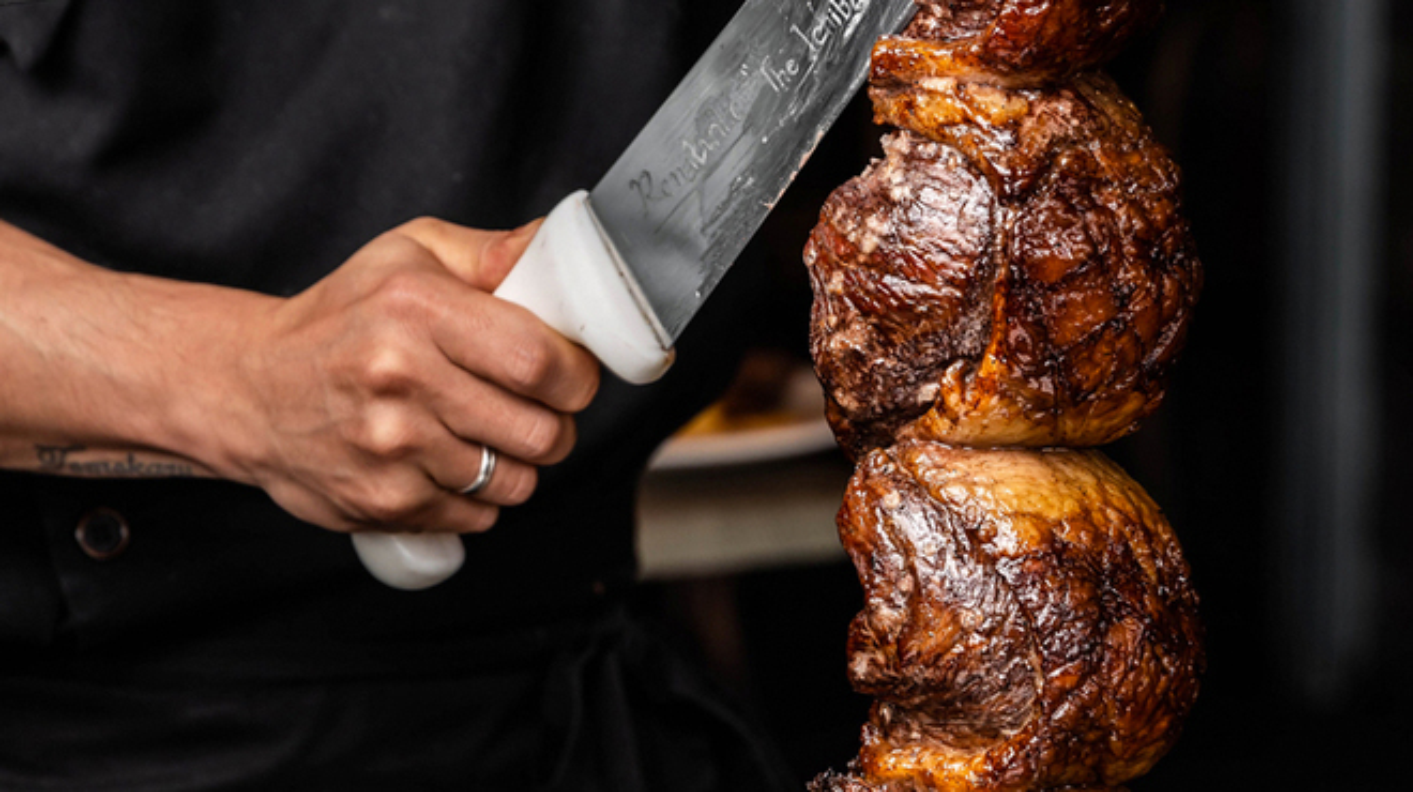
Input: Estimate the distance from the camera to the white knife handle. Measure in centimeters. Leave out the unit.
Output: 64.0
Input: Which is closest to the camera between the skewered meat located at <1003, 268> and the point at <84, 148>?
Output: skewered meat located at <1003, 268>
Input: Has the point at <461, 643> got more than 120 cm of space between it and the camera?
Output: no
